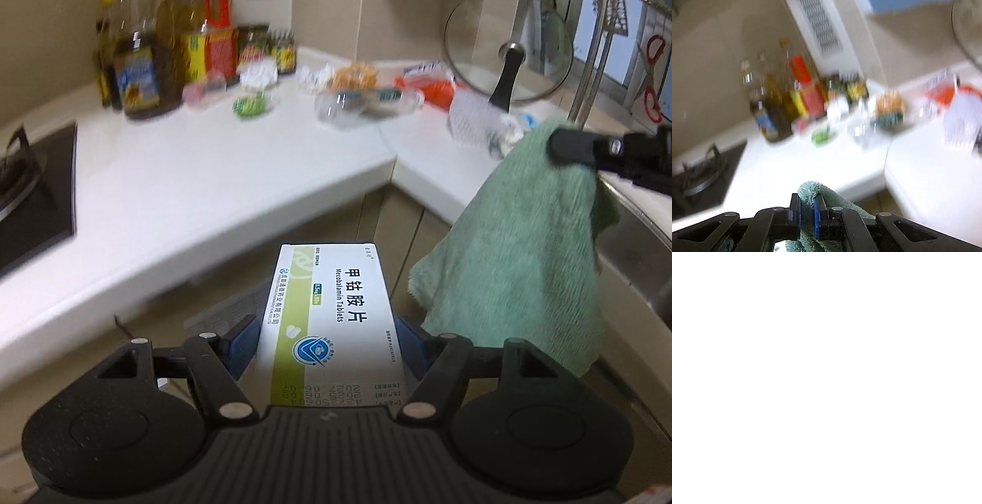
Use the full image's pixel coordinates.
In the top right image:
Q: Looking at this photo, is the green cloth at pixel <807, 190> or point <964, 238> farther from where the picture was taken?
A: point <964, 238>
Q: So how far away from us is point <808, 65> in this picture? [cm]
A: about 69.5 cm
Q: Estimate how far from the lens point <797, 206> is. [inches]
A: about 4.1 in
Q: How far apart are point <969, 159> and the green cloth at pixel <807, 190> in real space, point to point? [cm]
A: about 31.1 cm
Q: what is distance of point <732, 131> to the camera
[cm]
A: about 90.5 cm
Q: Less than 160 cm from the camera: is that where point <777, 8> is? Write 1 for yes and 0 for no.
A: 1
